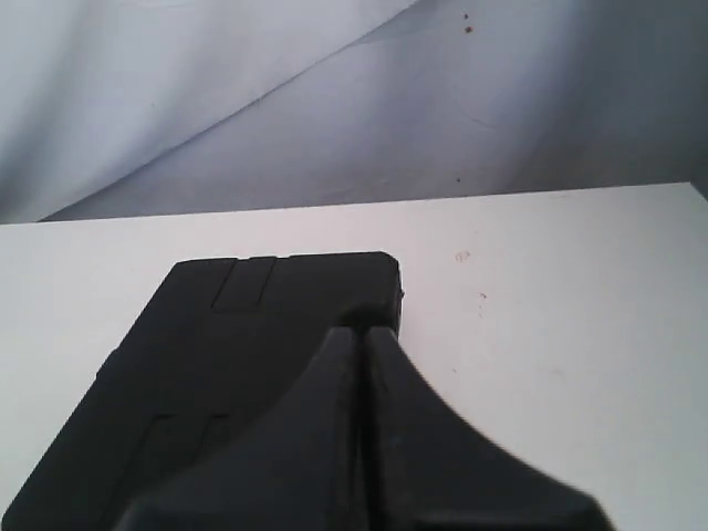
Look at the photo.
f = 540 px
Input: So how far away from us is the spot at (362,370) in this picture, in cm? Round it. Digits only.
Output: 10
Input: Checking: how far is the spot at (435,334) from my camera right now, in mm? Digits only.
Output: 483
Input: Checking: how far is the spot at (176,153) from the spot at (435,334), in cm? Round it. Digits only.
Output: 63
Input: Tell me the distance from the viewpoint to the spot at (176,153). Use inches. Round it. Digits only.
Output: 37
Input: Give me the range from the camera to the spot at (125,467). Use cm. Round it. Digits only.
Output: 33
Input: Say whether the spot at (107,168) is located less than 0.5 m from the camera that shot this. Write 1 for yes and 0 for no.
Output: 0
